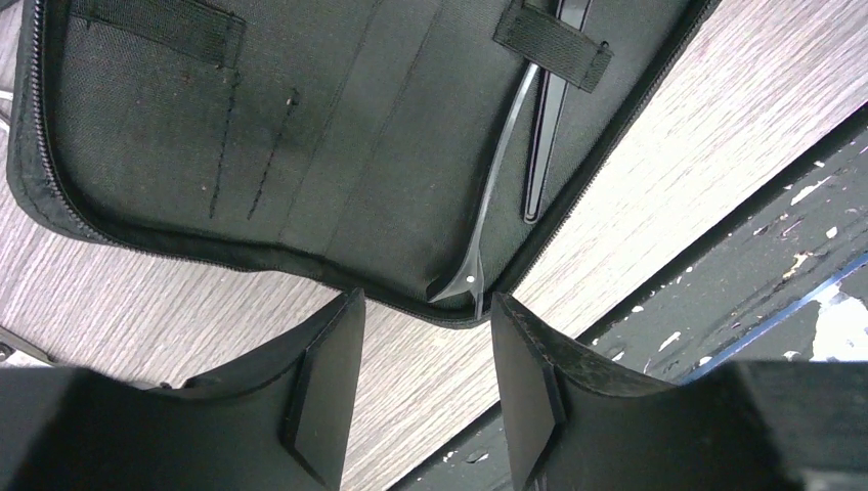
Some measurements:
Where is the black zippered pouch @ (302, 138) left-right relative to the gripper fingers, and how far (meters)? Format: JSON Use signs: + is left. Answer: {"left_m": 0.046}
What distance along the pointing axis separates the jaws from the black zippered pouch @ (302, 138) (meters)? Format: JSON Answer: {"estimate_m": 0.055}
